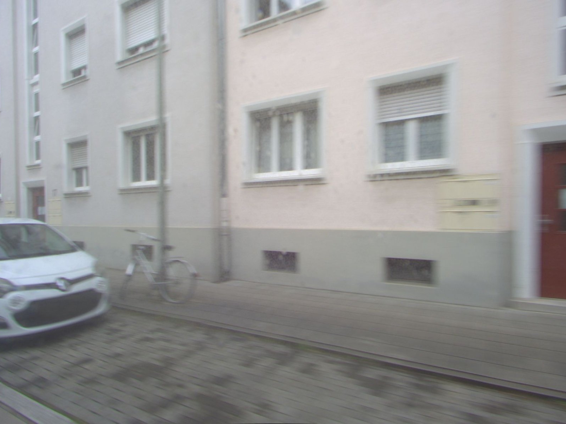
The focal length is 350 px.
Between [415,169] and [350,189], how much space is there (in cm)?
112

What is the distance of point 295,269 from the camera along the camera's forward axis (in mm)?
6831

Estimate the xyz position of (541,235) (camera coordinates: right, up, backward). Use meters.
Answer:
(3.70, -0.33, -5.08)

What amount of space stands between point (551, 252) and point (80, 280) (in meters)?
6.48

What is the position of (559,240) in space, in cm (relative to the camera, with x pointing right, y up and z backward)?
(385, -39, -496)

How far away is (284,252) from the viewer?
6.87 meters

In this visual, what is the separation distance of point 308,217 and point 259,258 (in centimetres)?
133

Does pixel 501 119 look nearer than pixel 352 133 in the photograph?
Yes

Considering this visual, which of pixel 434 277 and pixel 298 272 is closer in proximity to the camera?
pixel 434 277

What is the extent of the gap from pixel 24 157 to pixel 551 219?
1435 centimetres

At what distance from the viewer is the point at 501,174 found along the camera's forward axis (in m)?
5.04

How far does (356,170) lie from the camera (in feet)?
20.0

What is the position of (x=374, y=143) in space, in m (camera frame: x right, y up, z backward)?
(1.55, 1.10, -5.95)

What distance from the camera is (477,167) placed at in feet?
17.1

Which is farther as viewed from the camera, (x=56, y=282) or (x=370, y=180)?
(x=370, y=180)

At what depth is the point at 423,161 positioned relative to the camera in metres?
5.77

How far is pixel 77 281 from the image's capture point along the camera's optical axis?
4381 mm

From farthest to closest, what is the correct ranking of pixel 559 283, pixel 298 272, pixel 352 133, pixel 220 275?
pixel 220 275 → pixel 298 272 → pixel 352 133 → pixel 559 283

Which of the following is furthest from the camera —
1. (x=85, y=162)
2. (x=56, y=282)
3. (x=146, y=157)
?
(x=85, y=162)

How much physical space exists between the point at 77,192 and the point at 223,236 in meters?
5.26

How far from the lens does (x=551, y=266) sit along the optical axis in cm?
500

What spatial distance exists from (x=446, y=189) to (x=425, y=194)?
1.00ft

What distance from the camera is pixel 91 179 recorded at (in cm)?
938
